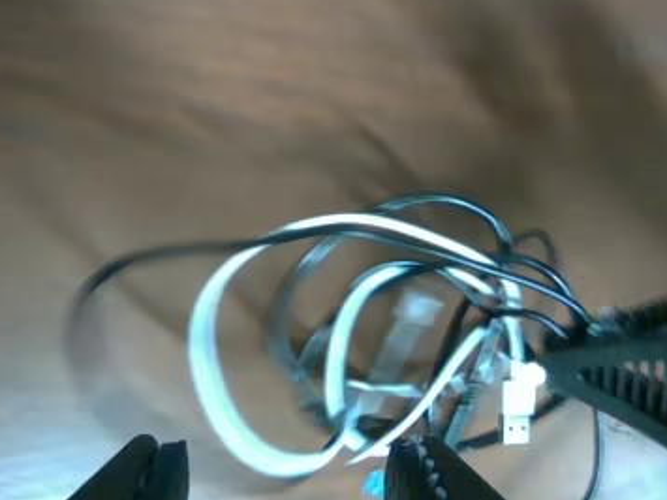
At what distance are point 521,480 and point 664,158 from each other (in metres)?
0.251

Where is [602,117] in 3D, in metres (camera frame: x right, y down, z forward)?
(0.177, -0.088, 0.417)

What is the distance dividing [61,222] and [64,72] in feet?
0.204

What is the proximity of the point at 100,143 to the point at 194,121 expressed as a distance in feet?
0.142

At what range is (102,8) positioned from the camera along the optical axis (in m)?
0.253

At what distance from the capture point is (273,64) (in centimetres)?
29.4

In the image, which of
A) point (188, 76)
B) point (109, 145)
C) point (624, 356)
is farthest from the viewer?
point (188, 76)

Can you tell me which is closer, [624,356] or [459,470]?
[459,470]

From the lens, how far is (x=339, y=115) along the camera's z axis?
311 millimetres

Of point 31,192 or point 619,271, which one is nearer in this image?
point 31,192

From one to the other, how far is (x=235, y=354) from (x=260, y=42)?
0.147 meters

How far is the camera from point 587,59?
1.356 feet

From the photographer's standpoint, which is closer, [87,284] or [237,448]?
[87,284]

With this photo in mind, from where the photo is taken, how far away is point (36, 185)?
235 mm

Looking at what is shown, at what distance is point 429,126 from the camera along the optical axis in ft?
1.117

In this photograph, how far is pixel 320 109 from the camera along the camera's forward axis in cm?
30.5

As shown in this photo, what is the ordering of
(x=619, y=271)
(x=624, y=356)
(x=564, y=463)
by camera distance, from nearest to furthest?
(x=624, y=356) → (x=564, y=463) → (x=619, y=271)

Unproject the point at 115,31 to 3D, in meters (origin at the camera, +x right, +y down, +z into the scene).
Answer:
(-0.094, -0.094, 0.255)

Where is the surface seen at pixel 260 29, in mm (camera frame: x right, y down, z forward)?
(-36, -106, 291)

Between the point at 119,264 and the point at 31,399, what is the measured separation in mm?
63

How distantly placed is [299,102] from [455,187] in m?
0.104

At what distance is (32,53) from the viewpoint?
9.35 inches

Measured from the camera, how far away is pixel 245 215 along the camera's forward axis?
0.920 feet
